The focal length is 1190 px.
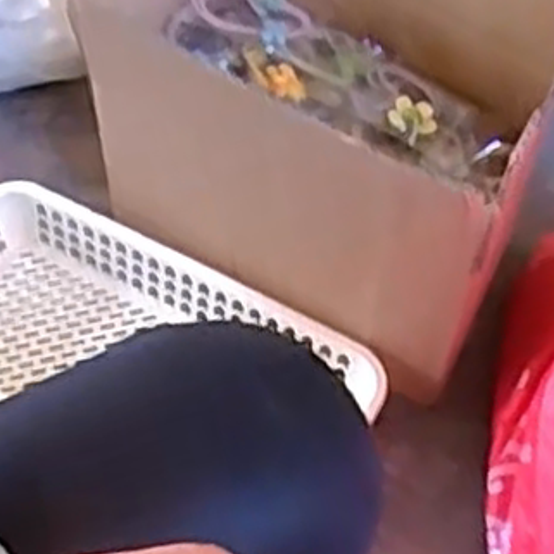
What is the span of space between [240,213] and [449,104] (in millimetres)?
128

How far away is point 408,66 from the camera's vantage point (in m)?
0.663

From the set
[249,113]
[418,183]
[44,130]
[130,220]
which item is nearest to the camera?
[418,183]

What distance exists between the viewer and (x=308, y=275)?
0.664m

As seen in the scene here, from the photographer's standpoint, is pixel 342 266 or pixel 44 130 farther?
pixel 44 130

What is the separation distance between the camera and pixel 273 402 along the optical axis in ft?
1.401

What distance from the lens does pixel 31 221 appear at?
2.375 ft

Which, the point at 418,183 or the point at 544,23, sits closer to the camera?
the point at 418,183

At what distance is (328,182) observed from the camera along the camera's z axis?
0.573 metres

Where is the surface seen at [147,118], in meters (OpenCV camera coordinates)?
(-0.068, -0.084, 0.622)

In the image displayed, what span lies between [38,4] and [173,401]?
1.119 ft

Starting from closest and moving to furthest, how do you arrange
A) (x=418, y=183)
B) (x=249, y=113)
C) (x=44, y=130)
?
(x=418, y=183)
(x=249, y=113)
(x=44, y=130)

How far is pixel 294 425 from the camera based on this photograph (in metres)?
0.421

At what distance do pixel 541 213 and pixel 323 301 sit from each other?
0.195m

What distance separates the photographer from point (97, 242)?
70.4 cm

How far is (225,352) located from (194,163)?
219 mm

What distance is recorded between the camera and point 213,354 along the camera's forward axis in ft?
1.444

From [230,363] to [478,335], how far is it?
28.9 cm

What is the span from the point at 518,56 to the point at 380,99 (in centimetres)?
7.9

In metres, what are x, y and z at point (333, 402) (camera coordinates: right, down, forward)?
(0.020, 0.045, 0.423)

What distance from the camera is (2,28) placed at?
704 mm

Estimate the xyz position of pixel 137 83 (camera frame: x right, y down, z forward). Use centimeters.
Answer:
(-7.1, -9.8, 60.0)

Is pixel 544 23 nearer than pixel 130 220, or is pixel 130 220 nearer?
pixel 544 23
